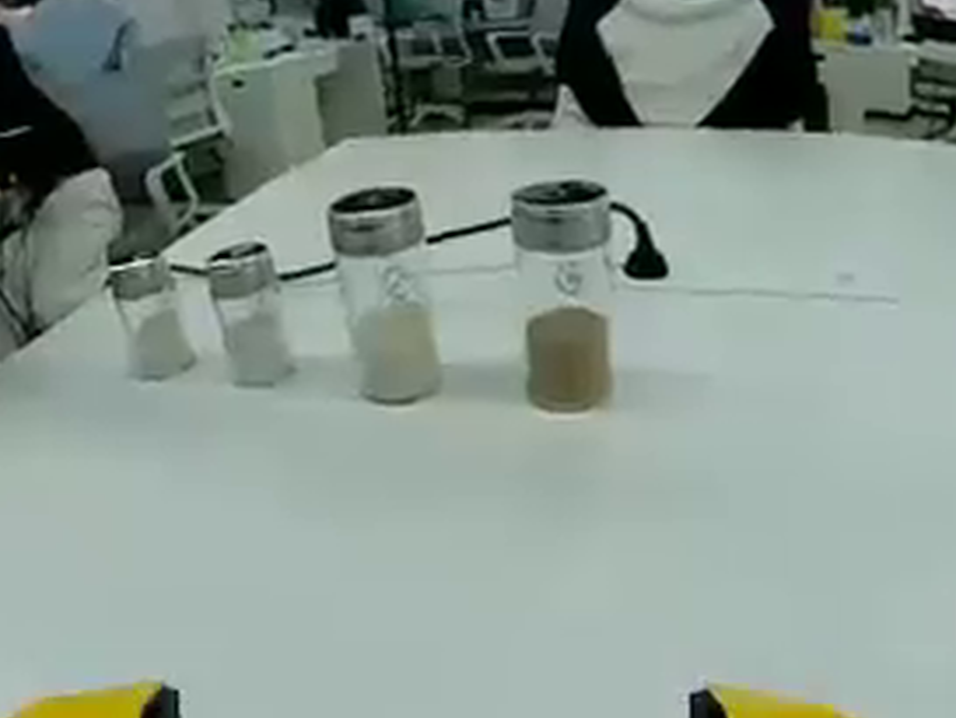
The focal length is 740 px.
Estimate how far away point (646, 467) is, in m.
0.363
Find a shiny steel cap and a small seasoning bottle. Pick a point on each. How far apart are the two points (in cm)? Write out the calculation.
Shiny steel cap: at (376, 225), depth ≈ 40.0 cm
Small seasoning bottle: at (243, 271), depth ≈ 45.6 cm
Gap across the image ≈ 9.1 cm
Depth gap = 45.6 − 40.0 = 5.6 cm
Total distance = √(gap across the image² + depth gap²) = √(9.1² + 5.6²) = 10.7 cm
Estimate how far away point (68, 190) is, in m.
1.980
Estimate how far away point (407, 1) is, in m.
3.447
